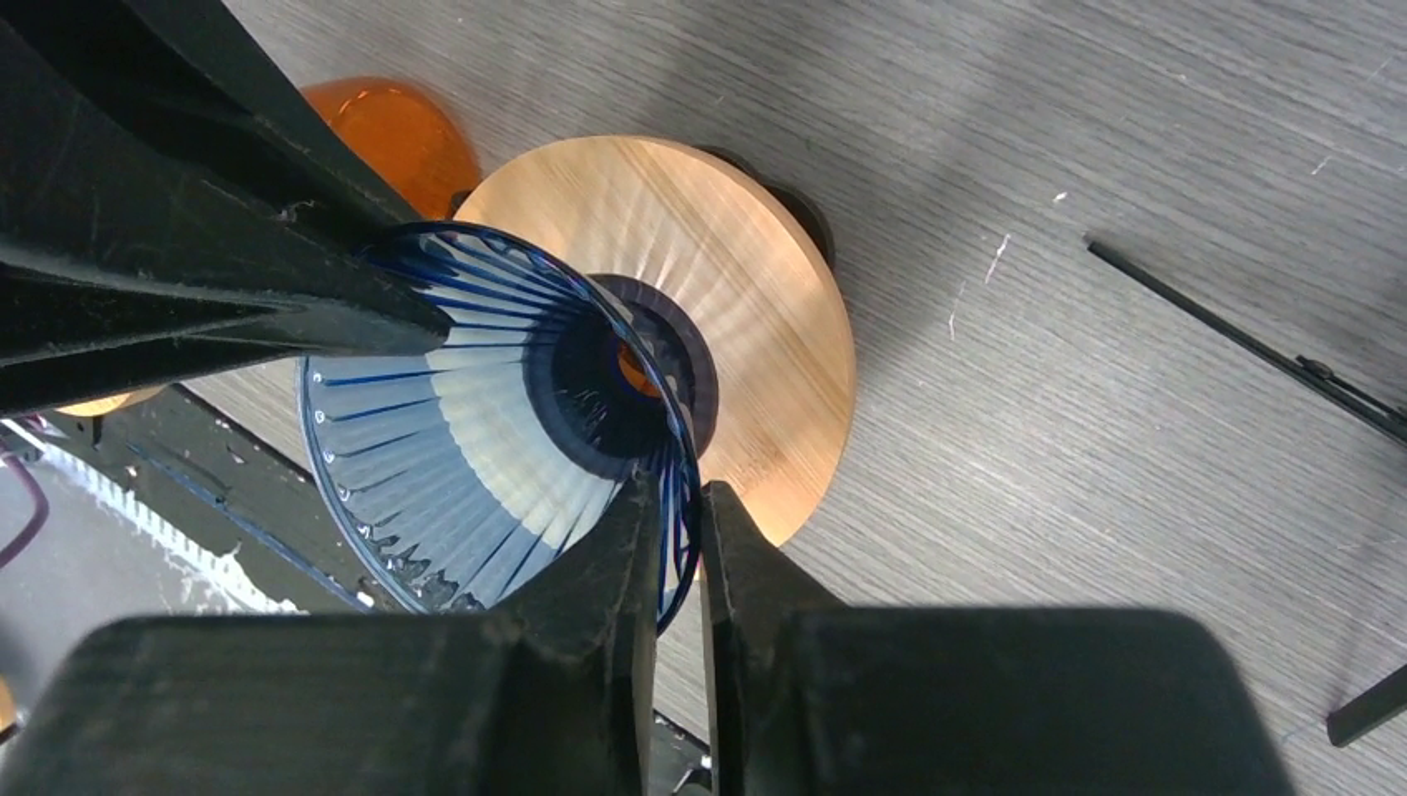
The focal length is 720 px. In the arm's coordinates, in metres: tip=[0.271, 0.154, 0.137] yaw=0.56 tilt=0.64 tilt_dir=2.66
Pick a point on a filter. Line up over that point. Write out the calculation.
Filter: pixel (481, 440)
Spot straight below the gripper: (729, 437)
Gap right in the picture: about -0.063 m
Gap up in the picture: about -0.004 m
Picture right, in the arm's axes = (cos(yaw), sin(yaw)) = (cos(0.56), sin(0.56)) = (0.847, 0.531)
Picture up, in the arm's axes = (-sin(yaw), cos(yaw)) = (-0.531, 0.847)
Move = gap right * picture right + gap up * picture up = -0.063 * (0.847, 0.531) + (-0.004) * (-0.531, 0.847) = (-0.051, -0.037) m
Goal = tip + move = (0.271, 0.154) + (-0.051, -0.037) = (0.220, 0.117) m
Distance to move = sqrt((-0.051)^2 + (-0.037)^2) = 0.063 m
Lined up to begin with (within 0.02 m)? 0.063 >= 0.02, so no
